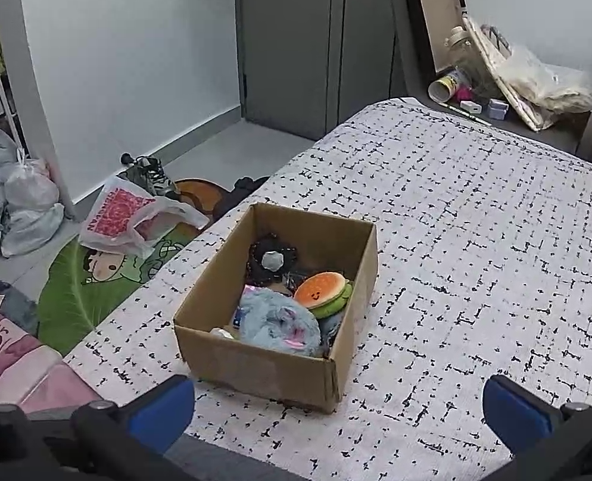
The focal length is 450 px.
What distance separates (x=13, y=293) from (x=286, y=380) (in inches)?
45.33

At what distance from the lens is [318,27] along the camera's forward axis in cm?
151.6

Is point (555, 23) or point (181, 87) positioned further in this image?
point (181, 87)

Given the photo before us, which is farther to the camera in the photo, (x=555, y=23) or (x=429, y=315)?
(x=555, y=23)

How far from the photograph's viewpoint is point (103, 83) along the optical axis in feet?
4.32

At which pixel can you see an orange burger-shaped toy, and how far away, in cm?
(324,291), 44.1 cm

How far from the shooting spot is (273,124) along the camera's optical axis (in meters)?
1.90

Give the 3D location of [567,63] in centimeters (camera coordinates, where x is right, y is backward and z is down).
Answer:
(77.9, -105.7, -54.4)

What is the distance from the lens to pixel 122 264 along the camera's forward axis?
4.033 feet

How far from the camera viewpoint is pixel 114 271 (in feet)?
3.97

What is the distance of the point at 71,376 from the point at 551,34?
139.2 centimetres

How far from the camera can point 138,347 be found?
1.529 ft

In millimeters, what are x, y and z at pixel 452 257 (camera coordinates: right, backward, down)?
(208, -566, 21)

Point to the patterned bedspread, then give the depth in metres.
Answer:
(512, 258), 0.554 metres

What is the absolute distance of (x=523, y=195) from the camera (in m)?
0.67

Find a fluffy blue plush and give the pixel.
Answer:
(280, 326)

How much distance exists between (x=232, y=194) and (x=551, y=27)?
3.651 ft

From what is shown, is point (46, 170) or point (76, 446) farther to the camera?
point (46, 170)

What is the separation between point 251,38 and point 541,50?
1137 millimetres

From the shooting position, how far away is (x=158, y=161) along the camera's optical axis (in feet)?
5.34
